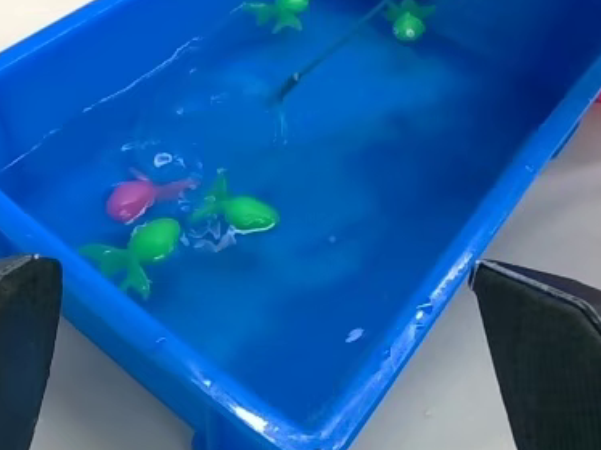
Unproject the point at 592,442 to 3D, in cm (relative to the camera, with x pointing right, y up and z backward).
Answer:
(3.2, -2.4, -7.1)

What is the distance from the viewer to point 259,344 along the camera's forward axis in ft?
0.792

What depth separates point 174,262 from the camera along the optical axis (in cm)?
26.0

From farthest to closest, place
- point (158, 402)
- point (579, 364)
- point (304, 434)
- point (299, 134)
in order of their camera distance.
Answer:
point (299, 134) → point (158, 402) → point (304, 434) → point (579, 364)

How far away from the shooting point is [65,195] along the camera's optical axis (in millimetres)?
273

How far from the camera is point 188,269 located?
259mm

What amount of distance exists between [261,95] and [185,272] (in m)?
0.118

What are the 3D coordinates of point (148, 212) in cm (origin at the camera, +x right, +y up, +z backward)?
(-6.7, 0.5, -27.0)

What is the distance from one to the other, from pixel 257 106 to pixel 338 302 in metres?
0.121

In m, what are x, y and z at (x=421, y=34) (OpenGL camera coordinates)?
(0.069, 0.110, -0.373)

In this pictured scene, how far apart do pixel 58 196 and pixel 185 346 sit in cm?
13.3

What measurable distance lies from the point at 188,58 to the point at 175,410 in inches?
7.64

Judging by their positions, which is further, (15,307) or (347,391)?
(347,391)

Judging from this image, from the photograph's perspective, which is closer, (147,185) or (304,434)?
(304,434)

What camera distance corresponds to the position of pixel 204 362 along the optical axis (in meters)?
0.171

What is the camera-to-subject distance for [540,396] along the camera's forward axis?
82 millimetres

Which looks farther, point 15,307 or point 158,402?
point 158,402

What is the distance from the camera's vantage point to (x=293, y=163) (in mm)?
305

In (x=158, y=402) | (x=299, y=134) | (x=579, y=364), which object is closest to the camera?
(x=579, y=364)

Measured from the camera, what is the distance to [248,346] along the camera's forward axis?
0.240m

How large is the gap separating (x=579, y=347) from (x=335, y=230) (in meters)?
0.208

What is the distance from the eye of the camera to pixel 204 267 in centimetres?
26.0

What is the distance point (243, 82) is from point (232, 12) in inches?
2.08
